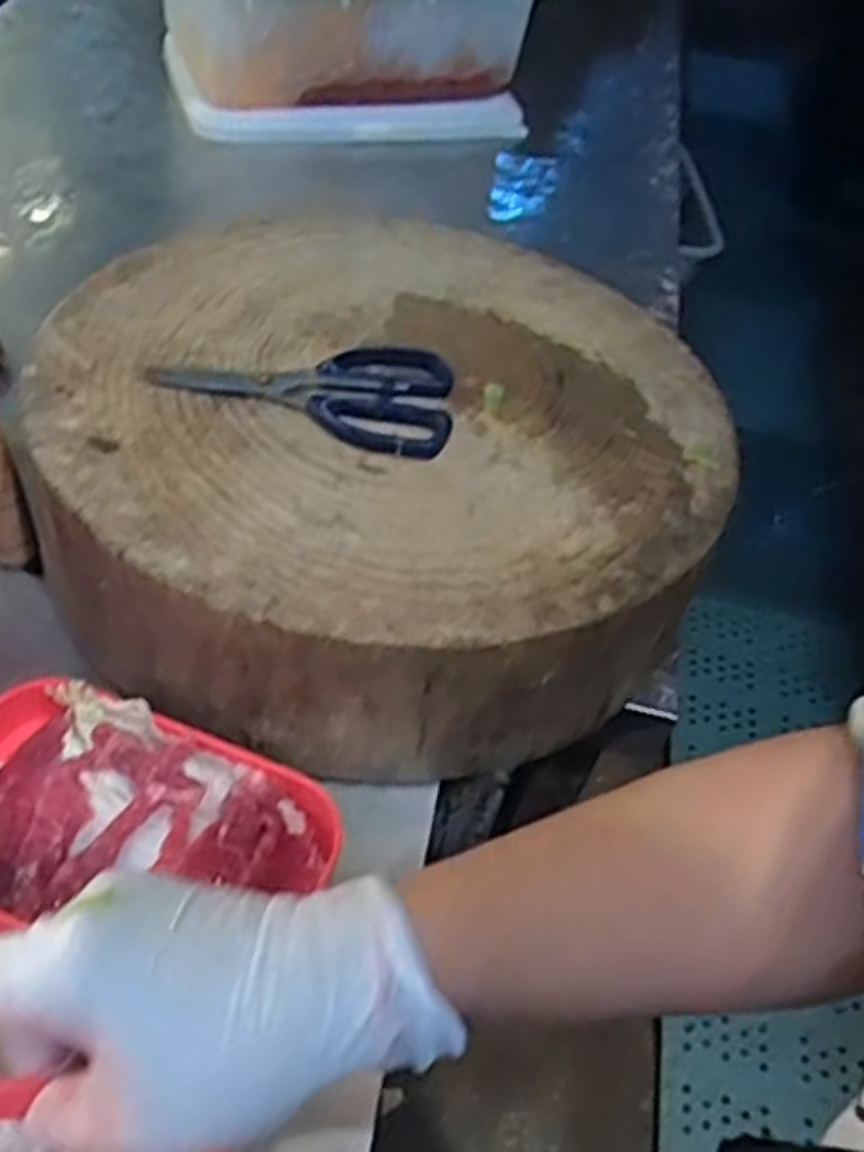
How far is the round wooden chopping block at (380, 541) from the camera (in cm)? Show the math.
Endpoints: (23, 481), (737, 481)
Actual size ≈ 43.5 cm
Size in the image = 737 − 23 = 714 px
Focal length ≈ 1050 px
Distance = focal length × actual size / size in the image = 1050 × 43.5 / 714 = 64.0 cm
